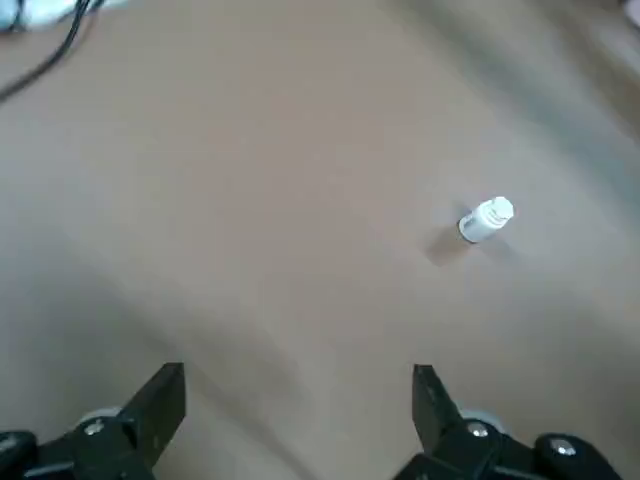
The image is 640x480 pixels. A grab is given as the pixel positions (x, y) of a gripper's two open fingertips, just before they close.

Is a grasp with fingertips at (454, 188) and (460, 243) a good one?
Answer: No

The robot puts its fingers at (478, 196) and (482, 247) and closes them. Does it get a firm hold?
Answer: Yes

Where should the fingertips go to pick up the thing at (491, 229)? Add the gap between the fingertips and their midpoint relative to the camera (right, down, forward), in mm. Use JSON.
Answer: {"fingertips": [[467, 203], [497, 241]], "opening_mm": 54, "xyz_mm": [181, -26, 434]}

